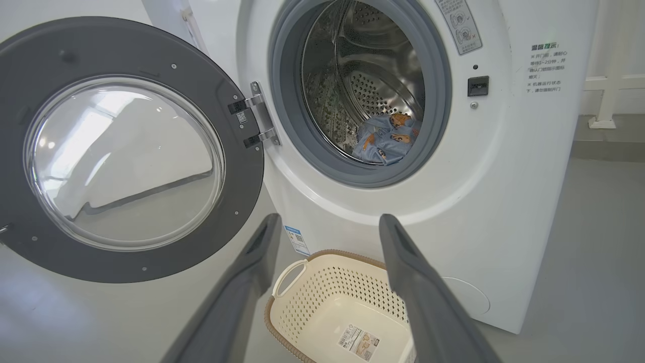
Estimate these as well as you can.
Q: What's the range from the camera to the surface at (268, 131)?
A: 506 mm
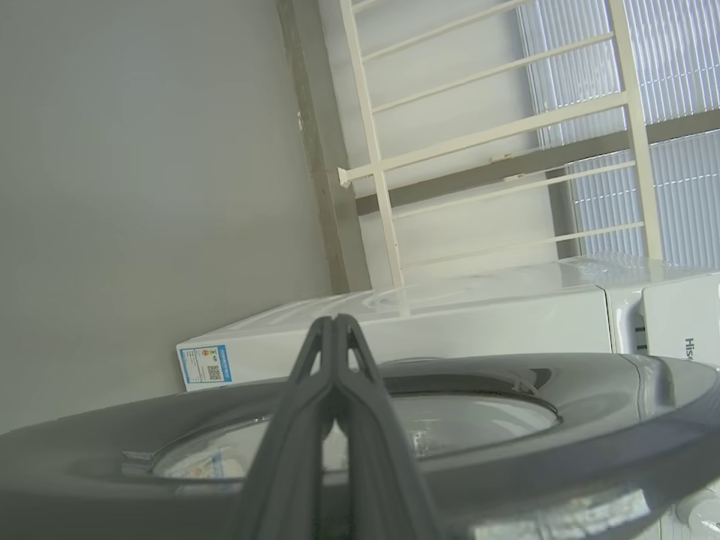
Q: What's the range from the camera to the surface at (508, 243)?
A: 1213 mm
